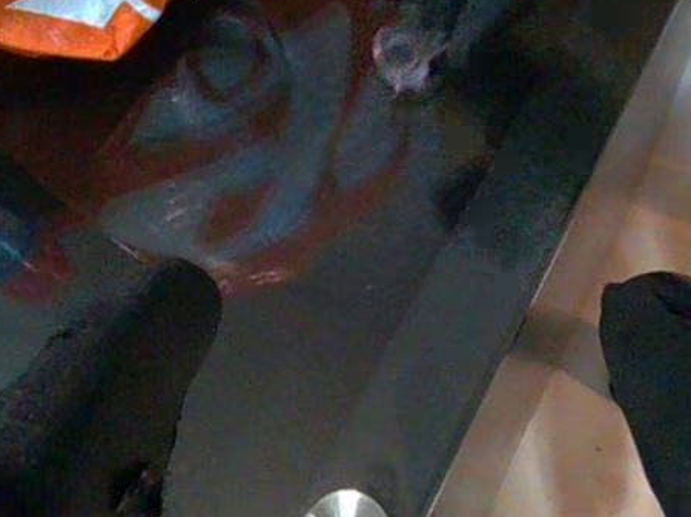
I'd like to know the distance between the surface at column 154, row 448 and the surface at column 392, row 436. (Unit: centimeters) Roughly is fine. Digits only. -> 15
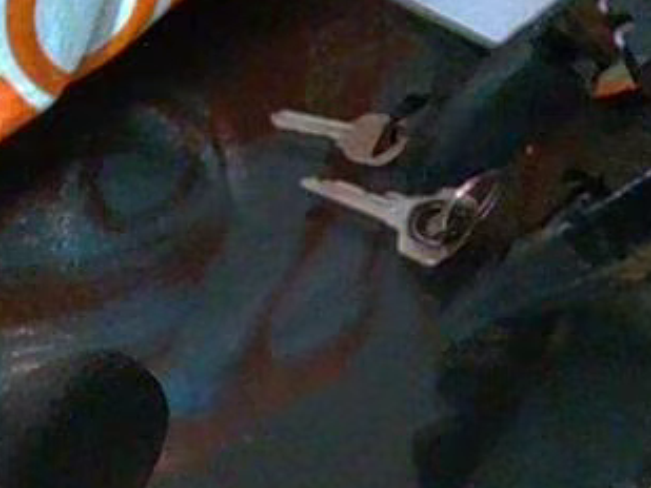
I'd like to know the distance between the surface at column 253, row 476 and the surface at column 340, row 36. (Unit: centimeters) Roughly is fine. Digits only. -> 16
